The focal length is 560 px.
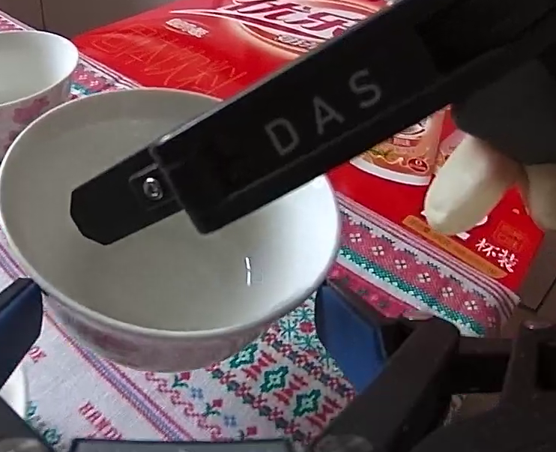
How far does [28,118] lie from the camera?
290 millimetres

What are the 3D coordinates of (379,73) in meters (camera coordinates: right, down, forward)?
(0.017, -0.024, 0.086)

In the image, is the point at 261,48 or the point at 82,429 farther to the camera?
the point at 261,48

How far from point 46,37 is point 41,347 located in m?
0.22

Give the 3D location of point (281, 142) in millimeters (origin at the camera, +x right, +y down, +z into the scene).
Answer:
(1, -14, 92)

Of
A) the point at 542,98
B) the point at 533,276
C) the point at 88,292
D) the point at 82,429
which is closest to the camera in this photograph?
the point at 542,98

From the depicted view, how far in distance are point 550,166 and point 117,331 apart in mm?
115

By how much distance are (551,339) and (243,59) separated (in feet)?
1.35

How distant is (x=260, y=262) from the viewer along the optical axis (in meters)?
0.17

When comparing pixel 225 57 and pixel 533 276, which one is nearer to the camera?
pixel 225 57

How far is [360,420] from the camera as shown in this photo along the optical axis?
2.82 inches

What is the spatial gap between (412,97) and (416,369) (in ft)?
0.14

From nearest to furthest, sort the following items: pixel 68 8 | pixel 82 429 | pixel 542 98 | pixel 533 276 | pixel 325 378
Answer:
pixel 542 98, pixel 82 429, pixel 325 378, pixel 533 276, pixel 68 8

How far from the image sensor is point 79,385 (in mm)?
223

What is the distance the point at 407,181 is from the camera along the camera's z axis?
0.37 m

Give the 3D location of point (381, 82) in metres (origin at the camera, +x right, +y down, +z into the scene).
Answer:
(0.017, -0.022, 0.086)

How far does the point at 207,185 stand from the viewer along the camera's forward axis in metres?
0.10

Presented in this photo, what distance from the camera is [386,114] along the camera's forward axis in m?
0.09

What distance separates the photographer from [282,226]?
17.3cm

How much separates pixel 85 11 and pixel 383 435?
1211 mm

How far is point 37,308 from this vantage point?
125 mm

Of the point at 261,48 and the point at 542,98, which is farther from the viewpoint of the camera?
the point at 261,48

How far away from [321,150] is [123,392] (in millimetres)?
171
